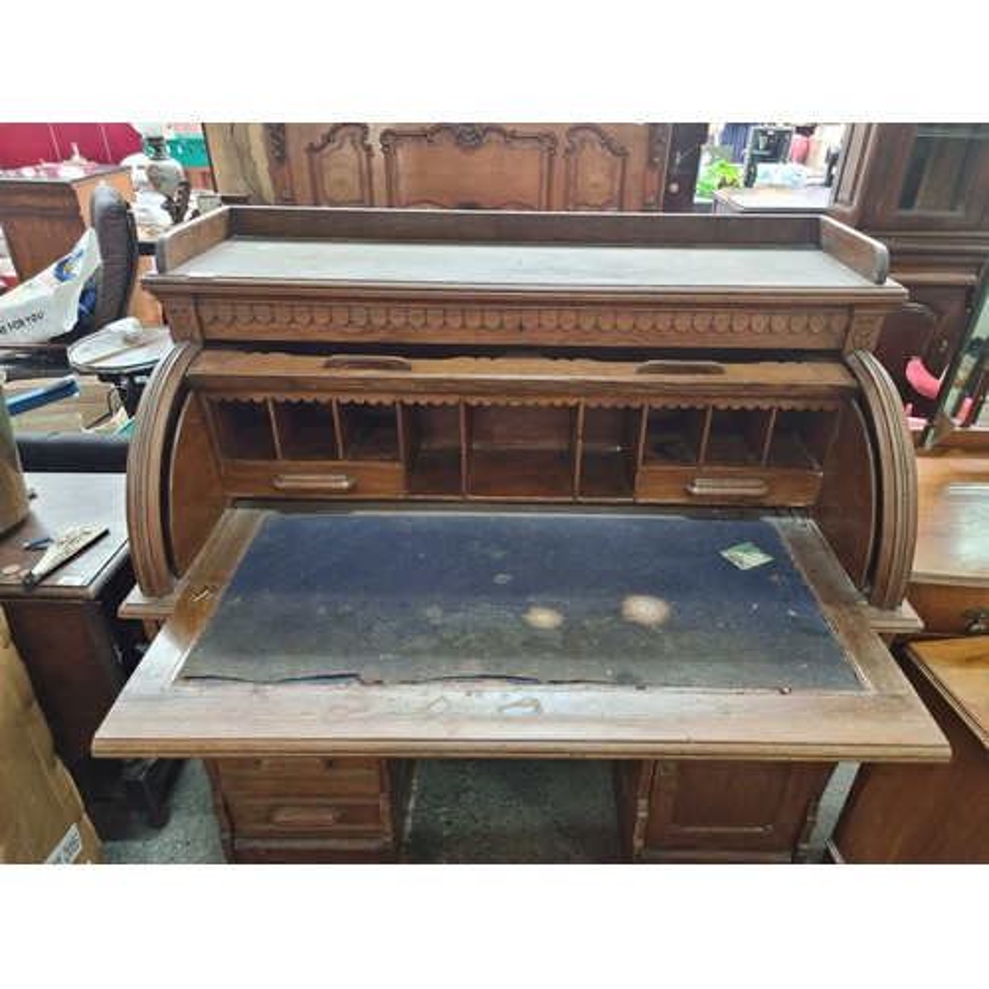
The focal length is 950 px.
Can you see whether the lamp or the point at (790, 438) is farther from the camera? -> the lamp
Does the point at (938, 539) or the carved wooden panel located at (475, 163) sit farther from the camera? -> the carved wooden panel located at (475, 163)
What is the true 3D distance from the lamp located at (165, 171) to the carved wooden panel located at (475, 163)? -> approximately 0.99 m
Estimate the distance from the camera to the point at (685, 786). -> approximately 1.67 m
Distance, the point at (790, 438) to the point at (780, 582)? -> approximately 0.30 m
In this picture, how far from the camera is the point at (780, 582)? -> approximately 1.60 m
I'm wondering how far the point at (938, 539) is from the point at (685, 786). -> approximately 0.62 m
